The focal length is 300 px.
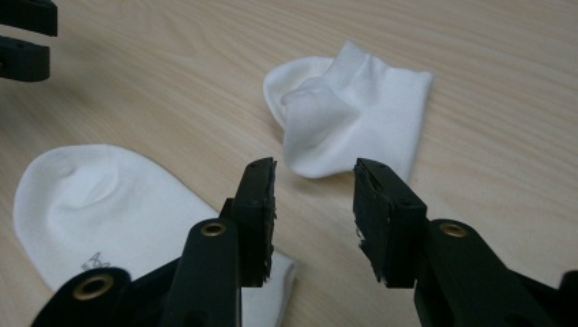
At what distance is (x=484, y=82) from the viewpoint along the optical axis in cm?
19.4

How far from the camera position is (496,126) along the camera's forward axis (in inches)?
6.99

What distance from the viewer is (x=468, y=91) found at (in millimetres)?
192

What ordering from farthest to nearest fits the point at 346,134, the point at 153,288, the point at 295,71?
the point at 295,71
the point at 346,134
the point at 153,288

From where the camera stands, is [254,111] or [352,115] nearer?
[352,115]

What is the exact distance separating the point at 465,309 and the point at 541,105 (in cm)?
19.4

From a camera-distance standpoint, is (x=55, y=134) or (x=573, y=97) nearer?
(x=573, y=97)

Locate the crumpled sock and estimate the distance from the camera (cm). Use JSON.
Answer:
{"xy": [348, 116], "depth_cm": 17.0}

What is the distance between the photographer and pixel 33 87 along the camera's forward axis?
231 mm

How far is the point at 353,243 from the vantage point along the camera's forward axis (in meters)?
0.151

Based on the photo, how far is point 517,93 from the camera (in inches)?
7.39

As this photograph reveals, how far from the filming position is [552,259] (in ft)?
0.459

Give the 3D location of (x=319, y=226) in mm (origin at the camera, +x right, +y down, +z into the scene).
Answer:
(16, 34, 157)

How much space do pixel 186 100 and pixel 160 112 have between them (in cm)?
2.0

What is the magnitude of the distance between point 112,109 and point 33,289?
120 millimetres

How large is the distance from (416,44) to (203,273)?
8.76 inches

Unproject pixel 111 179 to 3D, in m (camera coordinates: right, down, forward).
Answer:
(-0.106, 0.010, 0.177)

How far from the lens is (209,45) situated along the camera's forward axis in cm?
23.5
